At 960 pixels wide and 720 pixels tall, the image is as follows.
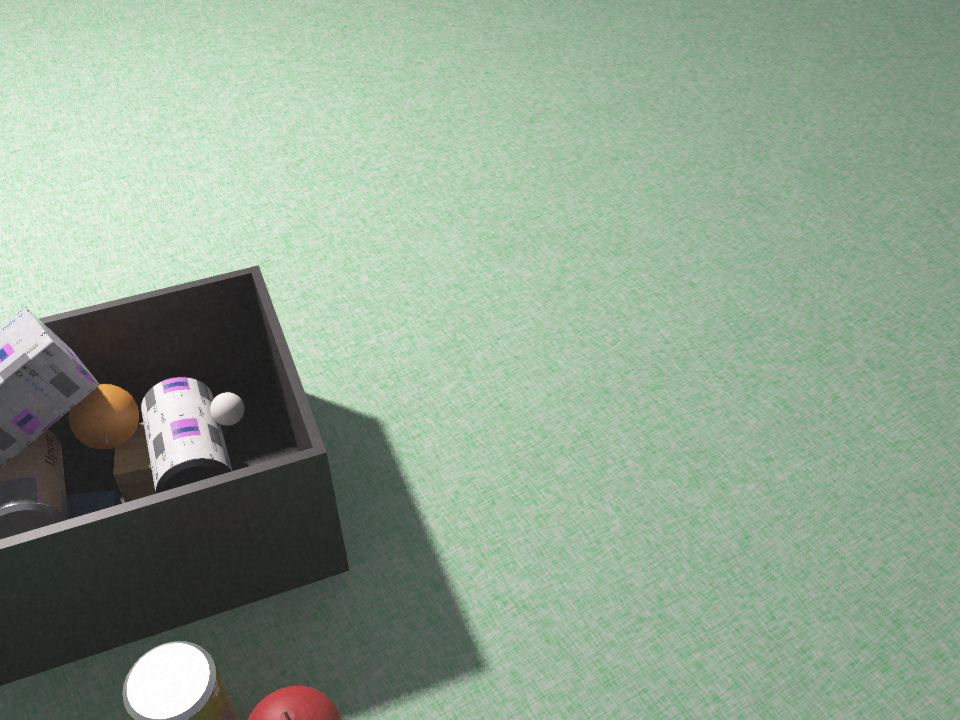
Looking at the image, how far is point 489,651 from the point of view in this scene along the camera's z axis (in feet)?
2.762

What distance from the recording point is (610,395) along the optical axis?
3.472 feet

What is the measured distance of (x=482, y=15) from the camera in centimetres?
172.9

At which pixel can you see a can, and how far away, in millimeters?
(182, 434), 842 millimeters

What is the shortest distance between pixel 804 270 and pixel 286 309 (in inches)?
25.21

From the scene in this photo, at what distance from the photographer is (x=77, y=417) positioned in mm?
887

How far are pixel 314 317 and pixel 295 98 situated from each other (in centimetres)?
52.7

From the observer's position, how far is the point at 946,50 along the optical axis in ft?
5.289

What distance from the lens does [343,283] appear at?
47.28 inches

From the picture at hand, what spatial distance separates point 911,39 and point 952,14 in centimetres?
13.7

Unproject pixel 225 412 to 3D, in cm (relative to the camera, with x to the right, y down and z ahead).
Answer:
(-22.8, 4.7, 86.7)

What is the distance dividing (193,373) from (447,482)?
0.288 meters

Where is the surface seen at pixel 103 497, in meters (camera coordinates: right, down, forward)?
(-0.355, 0.130, 0.915)

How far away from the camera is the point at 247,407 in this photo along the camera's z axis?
104.9 centimetres

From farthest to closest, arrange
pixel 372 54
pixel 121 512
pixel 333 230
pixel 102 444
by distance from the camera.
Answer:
pixel 372 54 > pixel 333 230 > pixel 102 444 > pixel 121 512

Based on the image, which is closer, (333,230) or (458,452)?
(458,452)

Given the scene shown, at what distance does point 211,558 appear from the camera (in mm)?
818

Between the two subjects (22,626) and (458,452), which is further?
(458,452)
